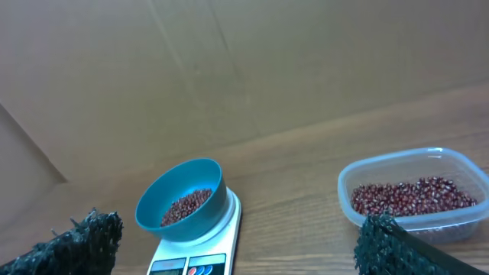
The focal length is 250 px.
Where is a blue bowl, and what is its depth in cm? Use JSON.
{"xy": [195, 175], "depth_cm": 51.0}
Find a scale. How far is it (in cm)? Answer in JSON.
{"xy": [201, 256], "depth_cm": 40.1}
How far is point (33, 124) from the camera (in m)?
0.84
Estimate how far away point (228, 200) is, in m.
0.46
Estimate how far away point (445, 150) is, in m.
0.33
